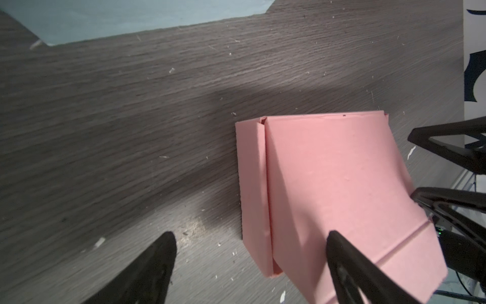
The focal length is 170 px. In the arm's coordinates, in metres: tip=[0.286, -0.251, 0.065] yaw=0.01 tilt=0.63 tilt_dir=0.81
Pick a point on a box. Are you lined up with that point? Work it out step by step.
Box: at (328, 184)
Spot straight below the gripper: (218, 208)
Error right in the picture: about 0.055 m
Error up in the picture: about 0.025 m
Picture right, in the arm's axes = (cos(yaw), sin(yaw)) = (cos(0.01), sin(0.01)) = (1.000, 0.010)
Picture up, in the arm's axes = (-sin(yaw), cos(yaw)) = (-0.010, 1.000)
Move = error right * picture right + error up * picture up = 0.055 * (1.000, 0.010) + 0.025 * (-0.010, 1.000) = (0.055, 0.026) m
Goal = tip + move = (0.286, -0.251) + (0.055, 0.026) = (0.341, -0.225) m
Length of the move = sqrt(0.055^2 + 0.026^2) = 0.061 m
Lined up (within 0.02 m)? 0.061 >= 0.02, so no
